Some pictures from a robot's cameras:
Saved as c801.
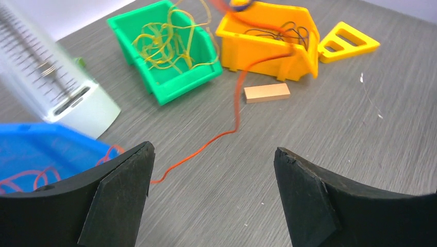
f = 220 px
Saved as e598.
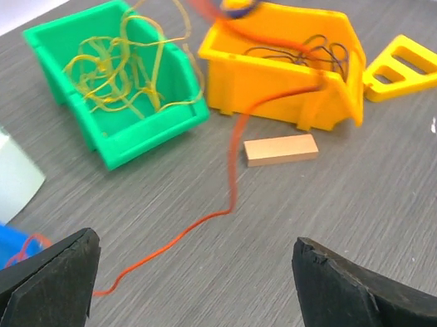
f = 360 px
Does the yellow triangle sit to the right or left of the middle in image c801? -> right
